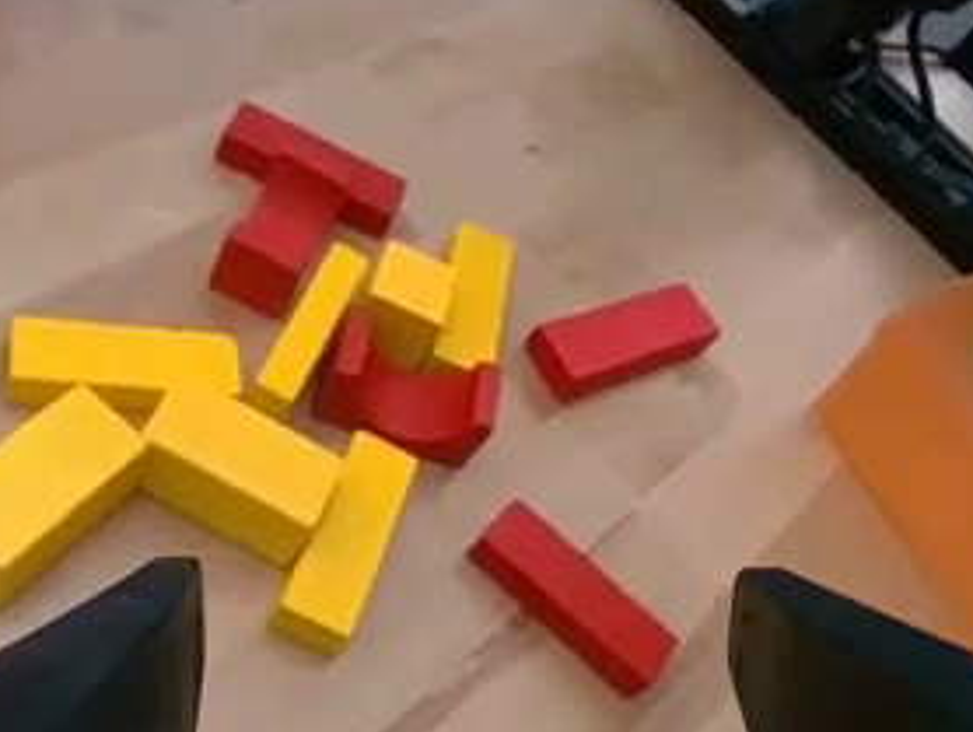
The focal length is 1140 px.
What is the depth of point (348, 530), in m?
0.369
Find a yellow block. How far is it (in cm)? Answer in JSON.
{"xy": [50, 481], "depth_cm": 32.7}
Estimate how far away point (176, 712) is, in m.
0.096
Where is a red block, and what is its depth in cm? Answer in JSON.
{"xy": [526, 555], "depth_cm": 39.0}
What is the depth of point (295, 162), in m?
0.446
